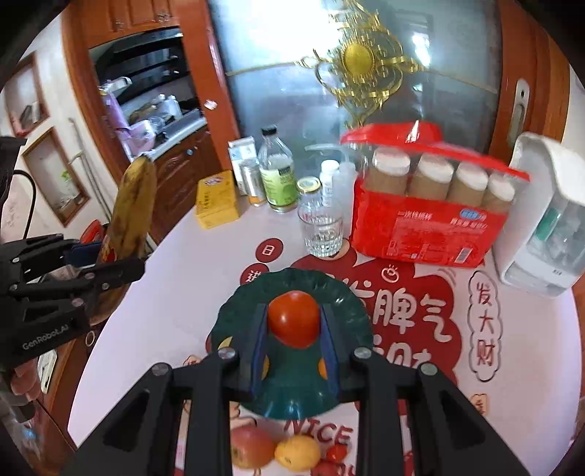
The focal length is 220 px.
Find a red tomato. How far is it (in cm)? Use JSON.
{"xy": [293, 318], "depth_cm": 10.7}
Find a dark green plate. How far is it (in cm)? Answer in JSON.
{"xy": [340, 304], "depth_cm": 33.2}
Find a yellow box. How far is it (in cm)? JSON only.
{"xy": [216, 200], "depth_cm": 50.9}
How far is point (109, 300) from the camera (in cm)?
12.5
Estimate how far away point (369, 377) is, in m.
0.064
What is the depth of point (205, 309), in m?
0.376
